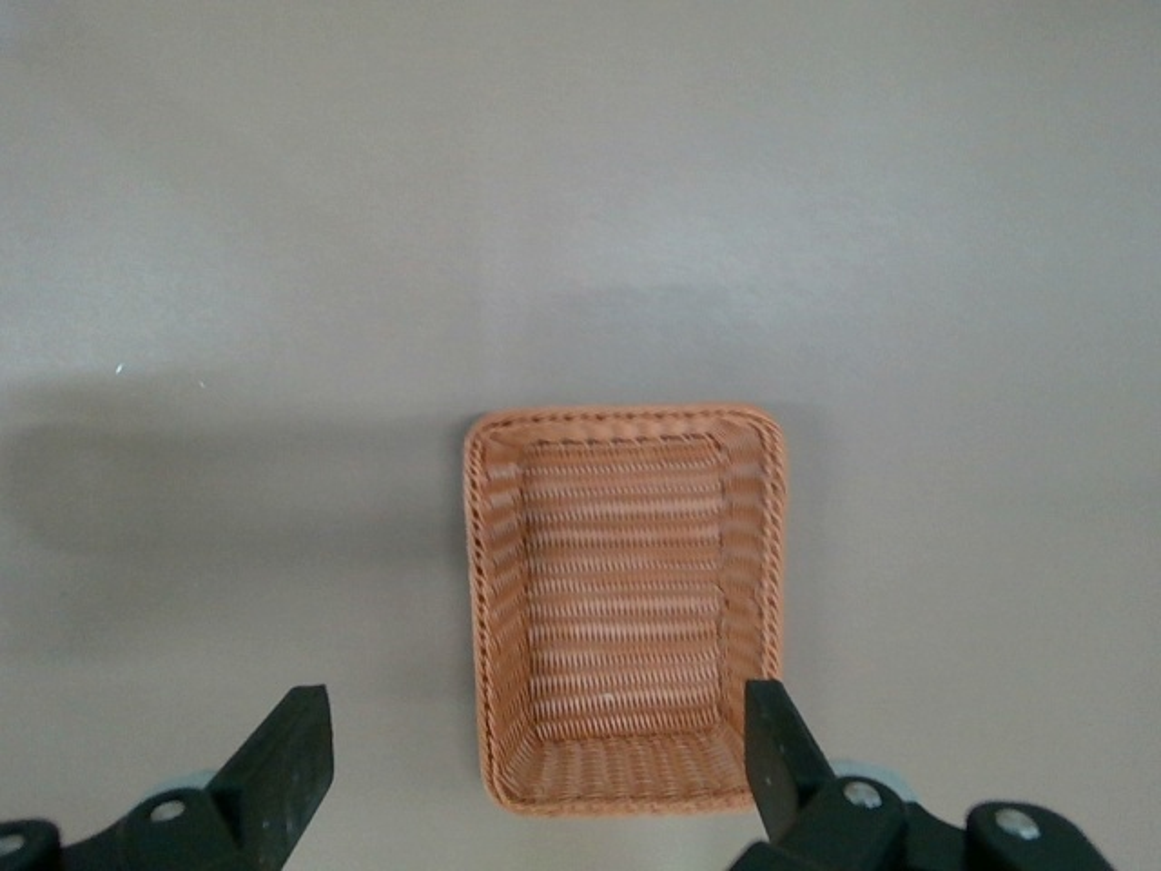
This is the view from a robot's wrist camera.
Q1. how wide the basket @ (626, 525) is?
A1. 24.0 centimeters

